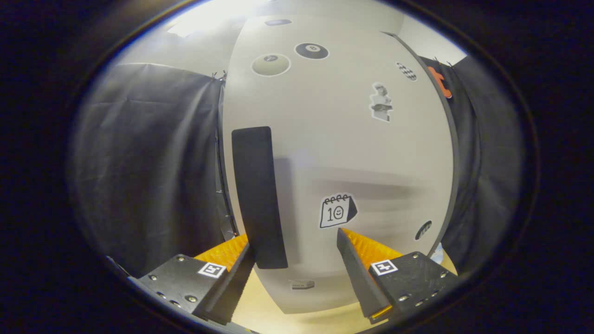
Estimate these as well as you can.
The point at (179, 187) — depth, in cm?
65.3 cm.
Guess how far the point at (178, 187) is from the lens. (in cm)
64.4 cm.
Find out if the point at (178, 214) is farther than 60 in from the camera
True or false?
False.
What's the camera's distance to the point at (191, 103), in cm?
67.7 cm.
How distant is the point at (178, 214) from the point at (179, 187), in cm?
18.0 cm.
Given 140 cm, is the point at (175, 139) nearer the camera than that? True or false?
True.
